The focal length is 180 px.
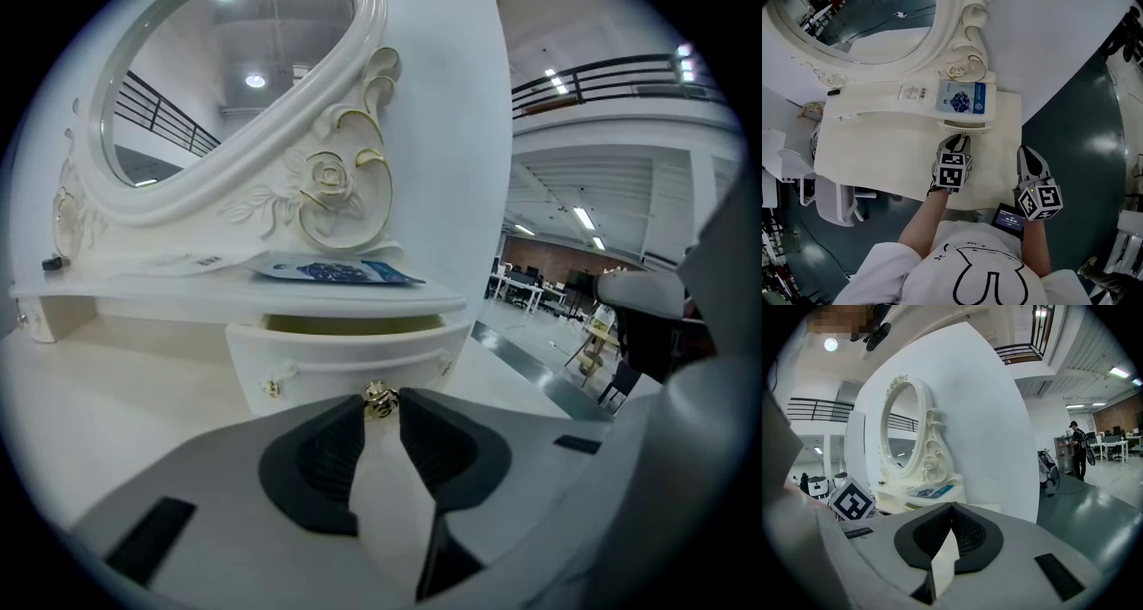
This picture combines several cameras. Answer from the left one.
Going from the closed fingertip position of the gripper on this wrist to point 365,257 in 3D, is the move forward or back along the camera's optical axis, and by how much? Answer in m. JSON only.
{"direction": "forward", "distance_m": 0.123}

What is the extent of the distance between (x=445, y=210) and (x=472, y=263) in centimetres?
13.5

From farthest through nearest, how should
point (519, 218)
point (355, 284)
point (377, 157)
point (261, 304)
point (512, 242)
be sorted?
1. point (512, 242)
2. point (519, 218)
3. point (377, 157)
4. point (355, 284)
5. point (261, 304)

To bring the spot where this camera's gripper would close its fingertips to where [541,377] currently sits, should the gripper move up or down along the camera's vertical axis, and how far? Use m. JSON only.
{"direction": "down", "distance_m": 0.861}

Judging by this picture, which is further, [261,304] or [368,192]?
[368,192]

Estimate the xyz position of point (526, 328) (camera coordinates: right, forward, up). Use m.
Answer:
(2.970, 3.018, -0.562)

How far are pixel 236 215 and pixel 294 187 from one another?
0.251 feet

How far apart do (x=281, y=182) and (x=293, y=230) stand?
0.057m

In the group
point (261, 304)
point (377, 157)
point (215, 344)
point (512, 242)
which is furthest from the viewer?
point (512, 242)

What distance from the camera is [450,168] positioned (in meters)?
0.273

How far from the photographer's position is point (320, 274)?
0.139 metres

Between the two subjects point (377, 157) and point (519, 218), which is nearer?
point (377, 157)

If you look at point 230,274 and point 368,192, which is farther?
point 368,192

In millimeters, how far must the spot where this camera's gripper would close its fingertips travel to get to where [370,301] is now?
55

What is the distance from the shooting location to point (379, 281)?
14.6 centimetres

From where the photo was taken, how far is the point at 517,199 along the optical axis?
3.088m

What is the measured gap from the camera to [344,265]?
0.186 meters

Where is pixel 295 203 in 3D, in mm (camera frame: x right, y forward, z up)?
(-96, 179, 111)

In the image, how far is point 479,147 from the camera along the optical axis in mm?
272

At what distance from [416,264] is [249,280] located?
0.269 meters

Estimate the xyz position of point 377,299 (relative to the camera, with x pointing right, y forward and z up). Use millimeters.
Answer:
(-2, 117, 1)

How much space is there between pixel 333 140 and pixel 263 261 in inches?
6.41

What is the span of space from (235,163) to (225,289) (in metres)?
0.159

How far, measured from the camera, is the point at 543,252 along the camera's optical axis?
3784 millimetres

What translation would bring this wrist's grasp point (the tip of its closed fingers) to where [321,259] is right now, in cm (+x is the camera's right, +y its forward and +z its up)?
(-7.4, 8.3, 10.0)

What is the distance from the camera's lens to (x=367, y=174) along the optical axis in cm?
19.4

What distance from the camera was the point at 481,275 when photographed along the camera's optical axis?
39.2cm
